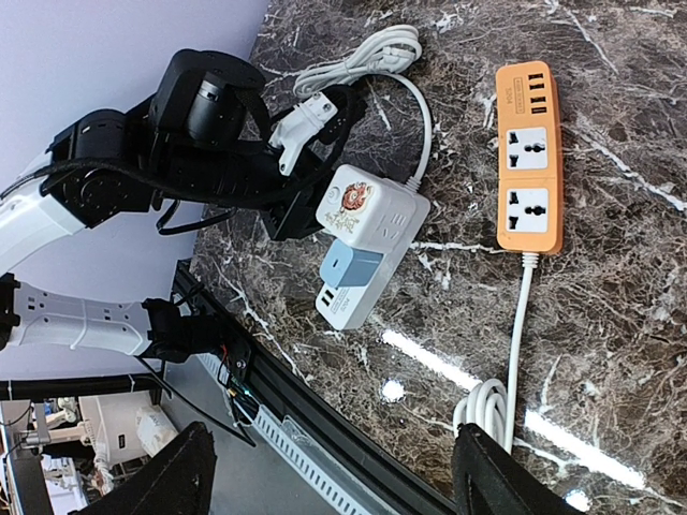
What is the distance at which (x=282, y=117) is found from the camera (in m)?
0.307

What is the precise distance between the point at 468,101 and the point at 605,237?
18.0 centimetres

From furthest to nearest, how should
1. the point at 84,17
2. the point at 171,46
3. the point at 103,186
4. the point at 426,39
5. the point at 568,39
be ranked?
the point at 171,46 > the point at 84,17 > the point at 426,39 > the point at 568,39 > the point at 103,186

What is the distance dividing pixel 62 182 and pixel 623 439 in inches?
18.25

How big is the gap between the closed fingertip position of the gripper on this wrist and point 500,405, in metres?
0.224

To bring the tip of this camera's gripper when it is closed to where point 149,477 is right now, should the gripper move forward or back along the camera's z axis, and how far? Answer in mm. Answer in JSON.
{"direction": "back", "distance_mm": 32}

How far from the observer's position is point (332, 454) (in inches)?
16.03

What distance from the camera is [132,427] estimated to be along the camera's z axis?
72.5 cm

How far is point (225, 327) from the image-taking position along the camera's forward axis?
0.560 m

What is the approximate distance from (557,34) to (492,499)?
1.193 feet

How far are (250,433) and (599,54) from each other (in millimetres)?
645

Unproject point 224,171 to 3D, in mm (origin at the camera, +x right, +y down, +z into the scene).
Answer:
(-89, -71, 287)

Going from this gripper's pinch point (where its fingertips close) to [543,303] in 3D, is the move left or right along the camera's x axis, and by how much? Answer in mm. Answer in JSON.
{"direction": "right", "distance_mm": 171}

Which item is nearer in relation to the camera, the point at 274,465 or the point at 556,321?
the point at 556,321

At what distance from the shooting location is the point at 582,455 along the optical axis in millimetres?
226

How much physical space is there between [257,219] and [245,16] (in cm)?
43.1

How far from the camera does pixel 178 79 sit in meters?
0.208

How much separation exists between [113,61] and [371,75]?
442 mm

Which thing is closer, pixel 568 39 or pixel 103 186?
pixel 103 186

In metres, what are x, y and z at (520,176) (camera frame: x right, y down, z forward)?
(0.145, -0.064, 0.257)

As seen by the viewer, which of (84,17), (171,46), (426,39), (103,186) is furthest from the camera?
(171,46)

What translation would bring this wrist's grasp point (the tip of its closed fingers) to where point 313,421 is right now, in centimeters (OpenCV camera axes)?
(-2.5, 15.3, 33.8)

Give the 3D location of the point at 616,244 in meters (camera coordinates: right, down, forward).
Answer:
(0.219, -0.011, 0.227)

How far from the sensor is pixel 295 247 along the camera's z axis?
473 millimetres

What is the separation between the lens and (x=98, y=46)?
455 millimetres

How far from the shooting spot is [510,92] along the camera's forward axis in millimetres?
260

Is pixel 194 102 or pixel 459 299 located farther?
pixel 459 299
